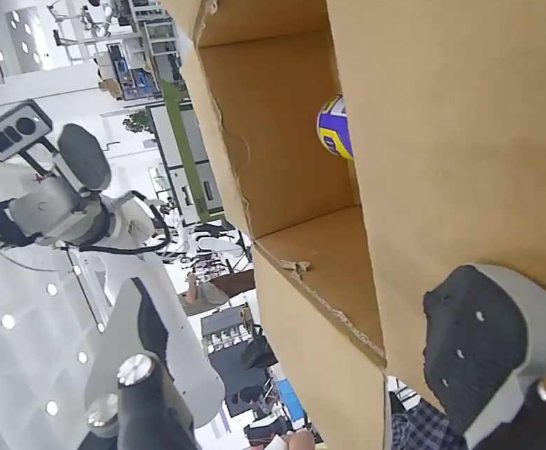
Q: The spot at pixel (371,57) vs the spot at pixel (486,330): is the first one farther from the camera?
A: Yes
Q: Does the spot at pixel (406,297) lie farther from the camera than the spot at pixel (261,193)?
A: No
Q: For this image, is the spot at pixel (12,403) less than 2200 millimetres away from the camera?
A: No
Q: When you look at this picture and think about how far things are from the camera, which would you say is nearer, the spot at pixel (539,133) or the spot at pixel (406,211)?
A: The spot at pixel (539,133)
Q: What's the 3D distance the spot at pixel (406,297) to the spot at pixel (486,330) (mm)? No need to be exact. Write numbers in words.
A: Fifty-seven millimetres
